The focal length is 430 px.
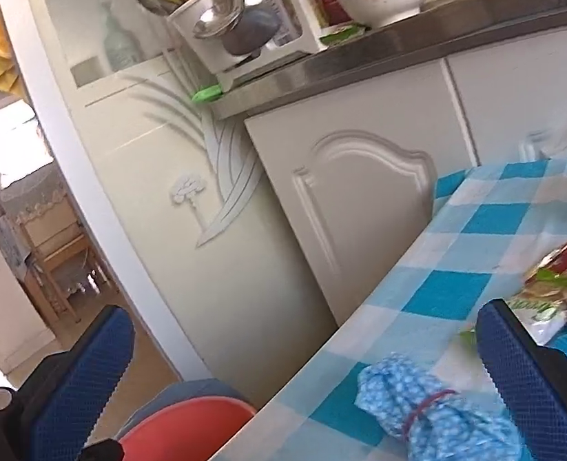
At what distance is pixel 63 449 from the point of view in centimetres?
7.2

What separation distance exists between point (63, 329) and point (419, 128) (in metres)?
2.559

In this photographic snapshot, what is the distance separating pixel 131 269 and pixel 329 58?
17.85 inches

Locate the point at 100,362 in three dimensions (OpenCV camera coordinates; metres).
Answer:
(-0.044, 0.032, 0.092)

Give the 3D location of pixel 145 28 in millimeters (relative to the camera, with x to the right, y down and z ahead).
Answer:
(-270, -378, 717)

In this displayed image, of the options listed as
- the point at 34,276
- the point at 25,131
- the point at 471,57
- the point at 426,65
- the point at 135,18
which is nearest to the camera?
the point at 471,57

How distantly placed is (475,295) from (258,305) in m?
0.627

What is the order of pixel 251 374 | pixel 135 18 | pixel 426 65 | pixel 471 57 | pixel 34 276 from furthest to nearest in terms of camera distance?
pixel 34 276 → pixel 251 374 → pixel 135 18 → pixel 426 65 → pixel 471 57

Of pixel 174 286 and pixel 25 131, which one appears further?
pixel 25 131

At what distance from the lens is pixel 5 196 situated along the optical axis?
6.728 ft

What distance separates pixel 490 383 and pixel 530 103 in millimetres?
331

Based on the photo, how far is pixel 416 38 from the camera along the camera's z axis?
429mm

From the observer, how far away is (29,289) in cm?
229.4

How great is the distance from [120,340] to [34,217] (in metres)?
2.496

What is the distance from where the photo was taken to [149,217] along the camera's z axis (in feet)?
2.406

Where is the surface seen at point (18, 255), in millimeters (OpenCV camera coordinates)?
(-1619, 193, 2238)

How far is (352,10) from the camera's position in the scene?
0.501m

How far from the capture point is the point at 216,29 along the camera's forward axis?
0.533 m

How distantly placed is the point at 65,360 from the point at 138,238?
2.186 ft

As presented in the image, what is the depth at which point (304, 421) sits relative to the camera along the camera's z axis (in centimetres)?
25.8

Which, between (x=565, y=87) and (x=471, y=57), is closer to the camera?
(x=565, y=87)

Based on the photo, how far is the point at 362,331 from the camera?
31.7 cm
